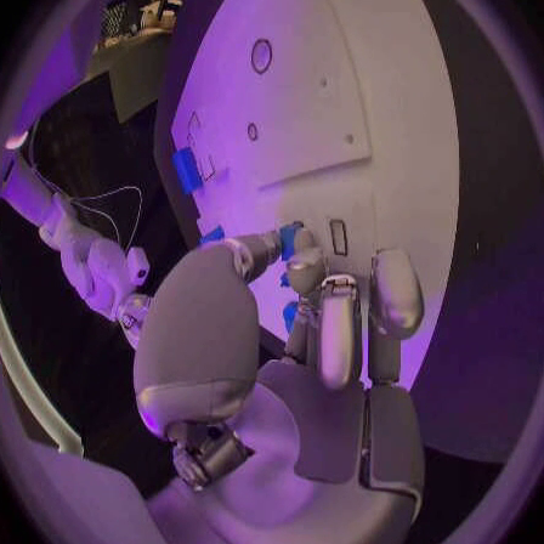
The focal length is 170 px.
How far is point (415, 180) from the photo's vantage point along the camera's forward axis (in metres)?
0.063

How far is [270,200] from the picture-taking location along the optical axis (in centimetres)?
15.0

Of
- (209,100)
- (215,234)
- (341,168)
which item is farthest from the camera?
(215,234)

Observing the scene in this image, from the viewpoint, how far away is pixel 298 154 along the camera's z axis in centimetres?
10.3

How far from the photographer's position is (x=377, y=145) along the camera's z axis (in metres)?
0.070

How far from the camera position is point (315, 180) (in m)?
0.108

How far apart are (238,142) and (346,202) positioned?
111 millimetres

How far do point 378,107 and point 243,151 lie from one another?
0.118m

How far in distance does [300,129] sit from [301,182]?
3.3 cm

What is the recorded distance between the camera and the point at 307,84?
0.239 ft

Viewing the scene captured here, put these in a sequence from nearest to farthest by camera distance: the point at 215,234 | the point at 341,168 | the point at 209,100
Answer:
the point at 341,168 → the point at 209,100 → the point at 215,234

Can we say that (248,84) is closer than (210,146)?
Yes

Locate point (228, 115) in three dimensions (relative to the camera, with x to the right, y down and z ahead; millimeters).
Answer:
(-43, -121, 130)

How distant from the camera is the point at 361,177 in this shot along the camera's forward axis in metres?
0.085

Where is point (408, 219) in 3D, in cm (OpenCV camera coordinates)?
(8.0, -2.5, 7.5)

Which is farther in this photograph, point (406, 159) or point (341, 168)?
point (341, 168)

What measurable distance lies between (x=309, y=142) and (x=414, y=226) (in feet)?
0.257

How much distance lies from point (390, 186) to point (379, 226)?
22 mm

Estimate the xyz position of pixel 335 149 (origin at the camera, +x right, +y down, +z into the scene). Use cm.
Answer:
(3.8, -5.8, 8.4)

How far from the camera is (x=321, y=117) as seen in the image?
7.9 cm

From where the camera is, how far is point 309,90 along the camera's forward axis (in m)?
0.075

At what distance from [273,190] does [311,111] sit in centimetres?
6.7

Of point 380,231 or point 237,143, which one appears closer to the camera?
point 380,231
